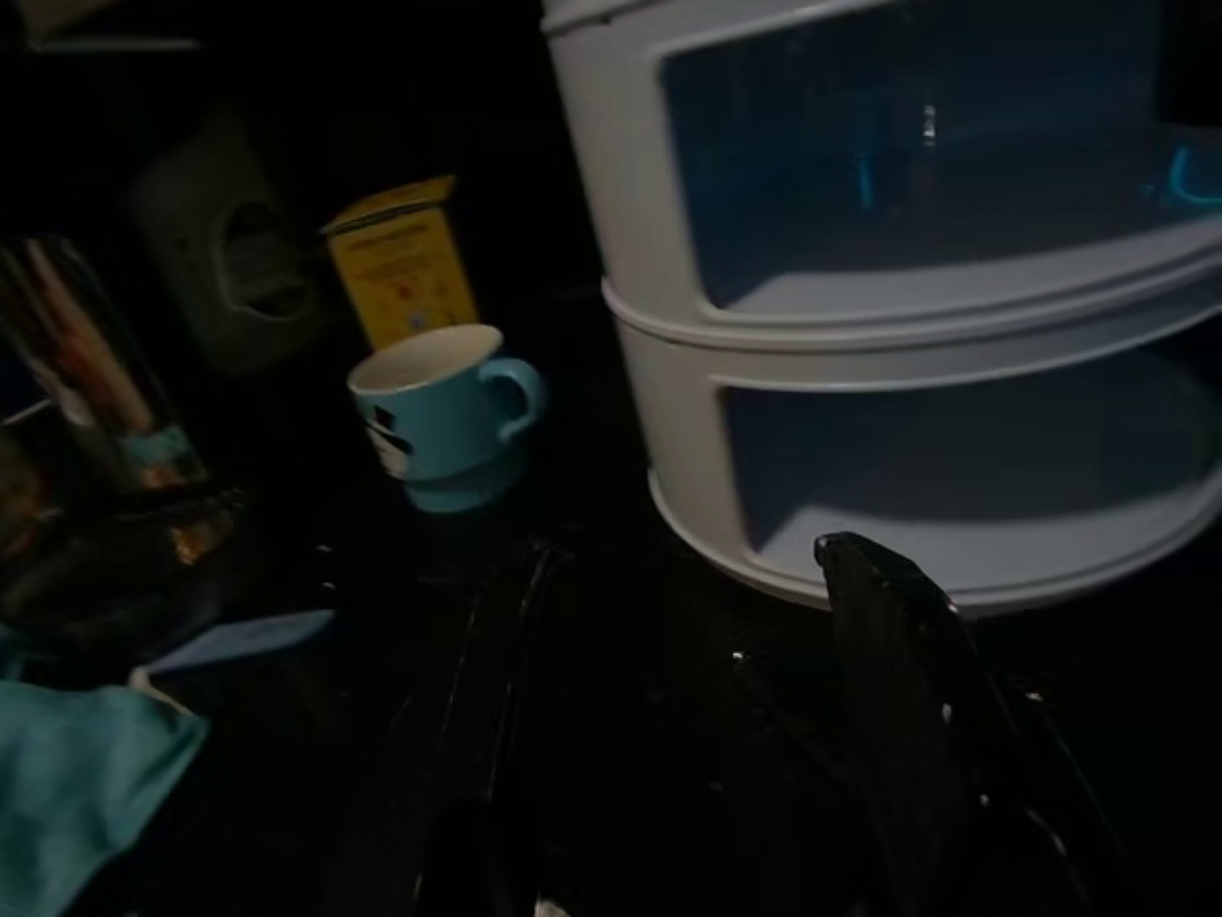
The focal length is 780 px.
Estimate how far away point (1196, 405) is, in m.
0.302
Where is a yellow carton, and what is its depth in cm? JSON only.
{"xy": [401, 260], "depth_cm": 44.5}
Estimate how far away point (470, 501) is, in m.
0.415
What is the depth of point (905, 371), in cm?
22.1
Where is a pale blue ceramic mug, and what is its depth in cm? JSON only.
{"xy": [445, 409], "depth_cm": 39.0}
